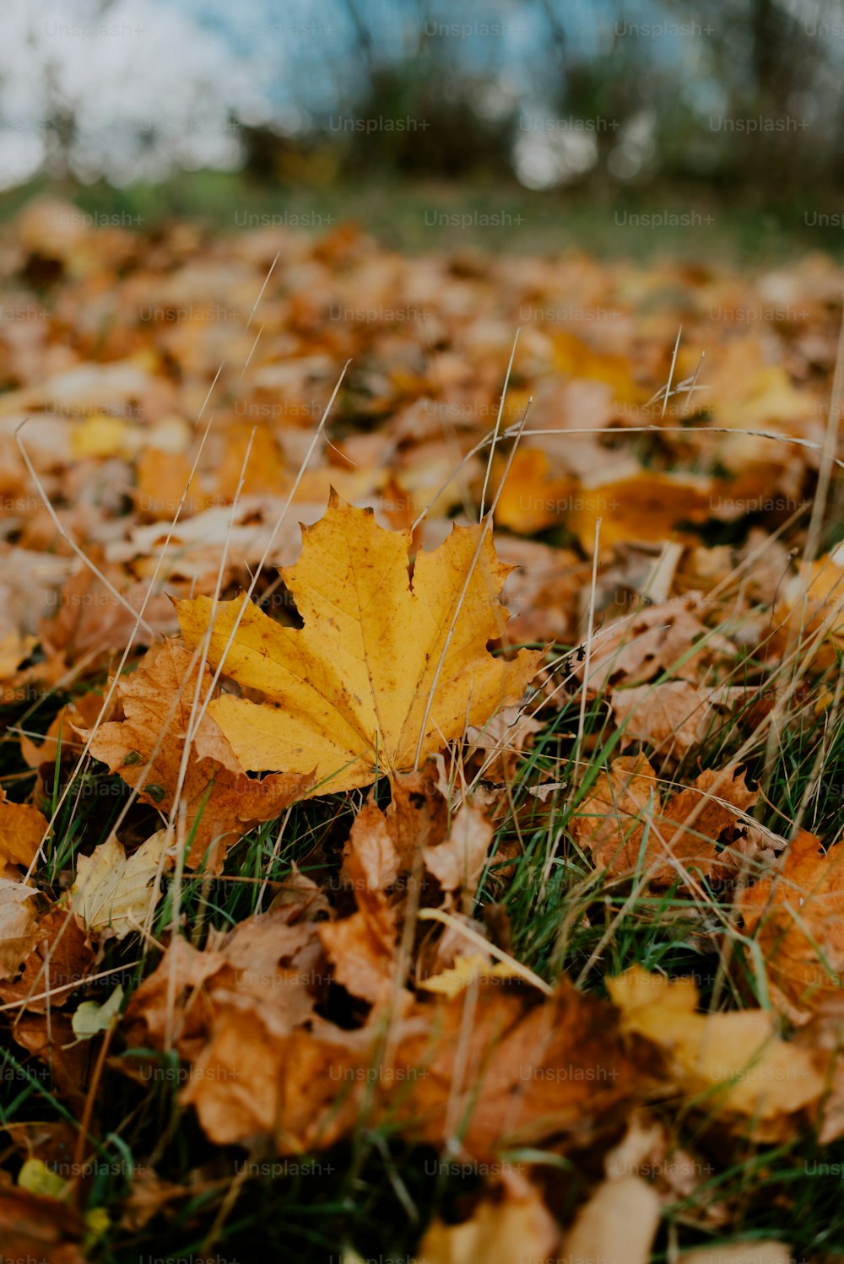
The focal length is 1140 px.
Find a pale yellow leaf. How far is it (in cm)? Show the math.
Position in the image: (117, 886)
Edges: (86, 928), (160, 829)
Size in pixels = sqrt((160 - 86)^2 + (928 - 829)^2) = 124 px
Physical size: about 5.0 cm
Distance = focal length * physical size / size in pixels = 1140 * 5.0 / 124 = 46.0 cm
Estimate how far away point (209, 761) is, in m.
0.48
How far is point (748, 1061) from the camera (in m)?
0.38
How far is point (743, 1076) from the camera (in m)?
0.37
